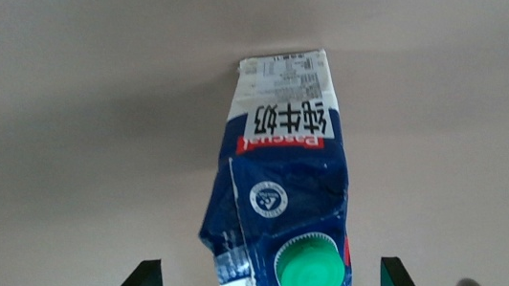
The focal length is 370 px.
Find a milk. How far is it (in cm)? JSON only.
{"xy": [286, 186], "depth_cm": 17.6}
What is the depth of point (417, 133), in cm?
37.5
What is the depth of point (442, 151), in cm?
38.7
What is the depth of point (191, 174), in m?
0.388
